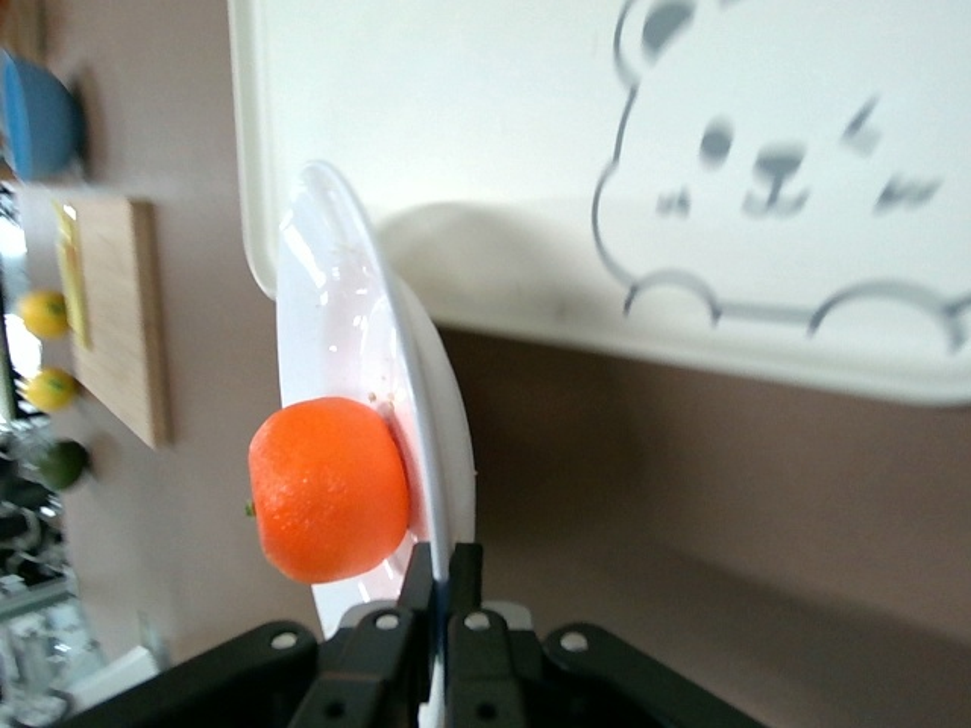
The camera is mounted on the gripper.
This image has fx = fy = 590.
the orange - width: 5.2 centimeters.
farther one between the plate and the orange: The orange.
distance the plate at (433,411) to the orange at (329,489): 5.7 centimeters.
